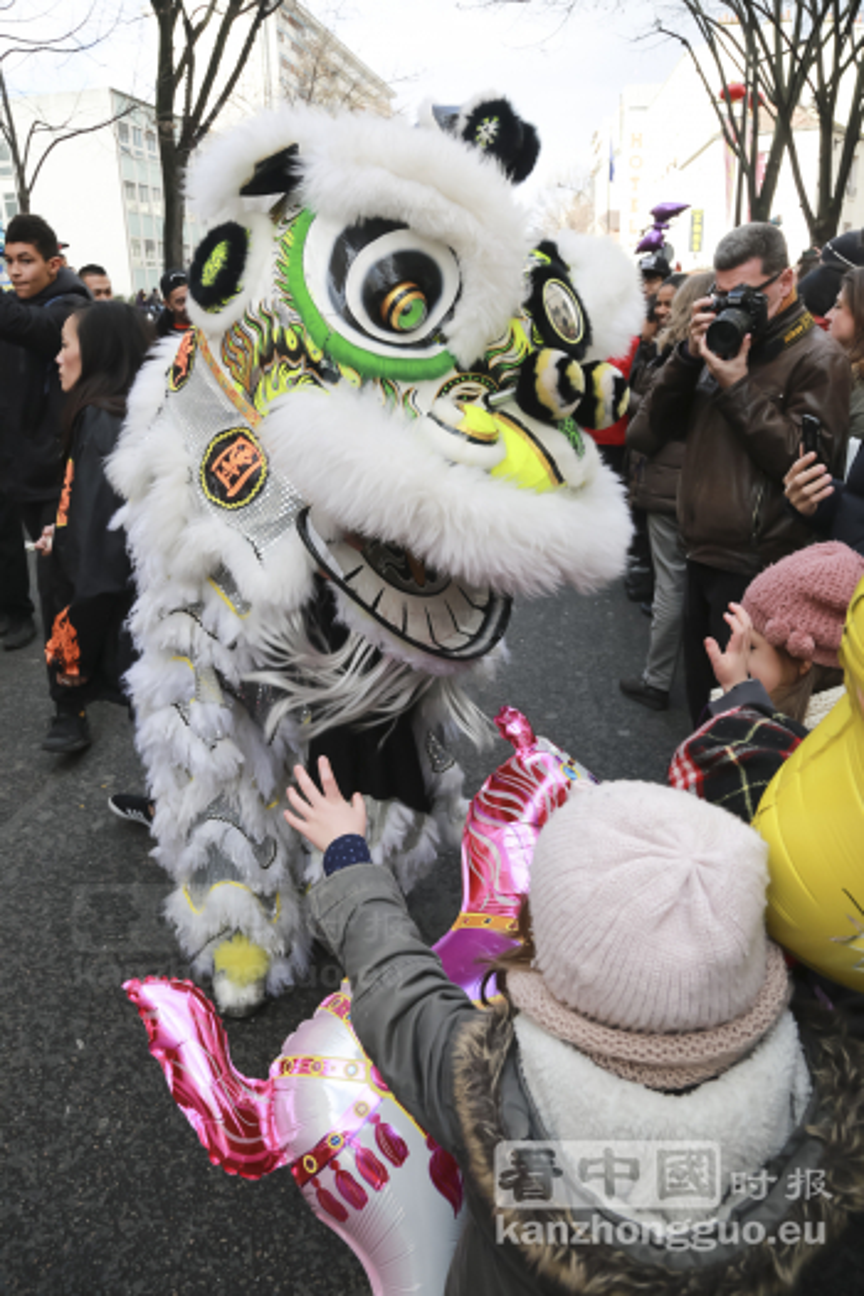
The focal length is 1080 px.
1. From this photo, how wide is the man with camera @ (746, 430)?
In reality, the man with camera @ (746, 430) is 0.51 m wide.
